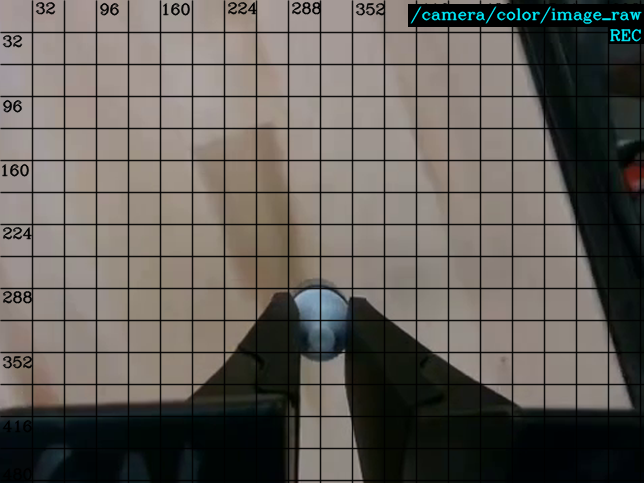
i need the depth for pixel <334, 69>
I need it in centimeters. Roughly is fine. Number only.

17

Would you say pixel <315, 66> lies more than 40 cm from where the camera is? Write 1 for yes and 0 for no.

0

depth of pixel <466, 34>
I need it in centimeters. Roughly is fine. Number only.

18

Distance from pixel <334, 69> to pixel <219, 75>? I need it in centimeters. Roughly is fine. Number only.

4

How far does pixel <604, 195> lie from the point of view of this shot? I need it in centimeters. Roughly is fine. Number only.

18

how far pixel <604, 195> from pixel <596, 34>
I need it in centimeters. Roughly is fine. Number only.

6

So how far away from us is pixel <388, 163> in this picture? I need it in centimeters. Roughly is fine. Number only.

17

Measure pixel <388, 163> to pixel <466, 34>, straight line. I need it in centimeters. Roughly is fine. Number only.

6

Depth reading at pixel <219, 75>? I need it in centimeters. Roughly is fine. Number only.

16

